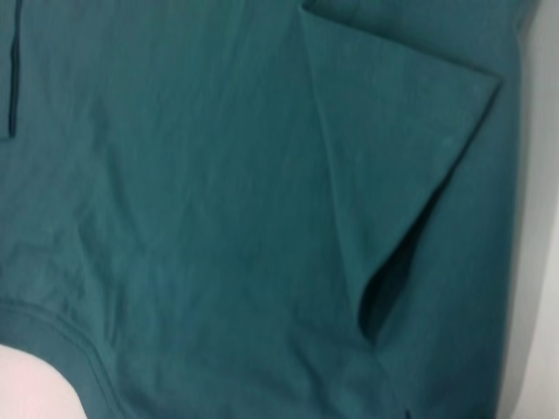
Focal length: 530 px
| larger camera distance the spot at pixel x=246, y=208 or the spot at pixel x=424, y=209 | the spot at pixel x=246, y=208 |
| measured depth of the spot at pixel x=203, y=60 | 11.3 inches |
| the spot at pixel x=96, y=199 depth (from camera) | 12.6 inches |
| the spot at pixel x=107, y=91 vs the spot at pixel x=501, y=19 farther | the spot at pixel x=107, y=91 |
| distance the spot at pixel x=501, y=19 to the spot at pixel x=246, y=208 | 5.4 inches |
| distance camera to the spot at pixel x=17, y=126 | 14.7 inches |
